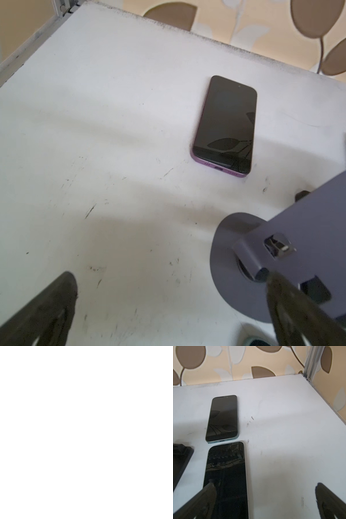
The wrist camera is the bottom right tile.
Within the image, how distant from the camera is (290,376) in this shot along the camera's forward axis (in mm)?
406

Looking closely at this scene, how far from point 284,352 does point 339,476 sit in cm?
42.0

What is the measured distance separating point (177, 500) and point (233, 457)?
10.4 centimetres

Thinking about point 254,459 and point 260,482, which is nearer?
point 260,482

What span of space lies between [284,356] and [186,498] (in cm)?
49.2

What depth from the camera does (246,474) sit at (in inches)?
7.50

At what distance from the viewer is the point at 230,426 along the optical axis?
253 mm

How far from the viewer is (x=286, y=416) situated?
0.906 ft

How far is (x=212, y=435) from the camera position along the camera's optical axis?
238 millimetres

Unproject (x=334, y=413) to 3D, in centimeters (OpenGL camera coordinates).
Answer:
(21.5, 5.1, -28.4)

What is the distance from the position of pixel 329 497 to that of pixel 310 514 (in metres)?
0.11

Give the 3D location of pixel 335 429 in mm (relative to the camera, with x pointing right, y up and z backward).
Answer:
(190, 8, -250)

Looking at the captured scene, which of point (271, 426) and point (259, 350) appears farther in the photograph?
point (259, 350)

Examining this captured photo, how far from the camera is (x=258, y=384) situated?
1.238 ft

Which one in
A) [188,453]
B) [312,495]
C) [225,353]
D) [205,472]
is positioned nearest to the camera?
[312,495]

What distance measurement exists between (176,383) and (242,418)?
325 mm

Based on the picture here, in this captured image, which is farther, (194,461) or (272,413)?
(272,413)

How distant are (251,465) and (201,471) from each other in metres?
0.09

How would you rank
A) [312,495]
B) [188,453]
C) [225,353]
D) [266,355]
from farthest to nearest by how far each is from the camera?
1. [266,355]
2. [225,353]
3. [188,453]
4. [312,495]

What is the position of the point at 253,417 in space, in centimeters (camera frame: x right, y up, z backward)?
(-1.4, 3.8, -27.8)

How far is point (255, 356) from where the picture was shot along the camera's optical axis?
381 millimetres

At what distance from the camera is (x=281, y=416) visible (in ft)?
0.91

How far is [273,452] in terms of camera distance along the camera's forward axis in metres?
0.22
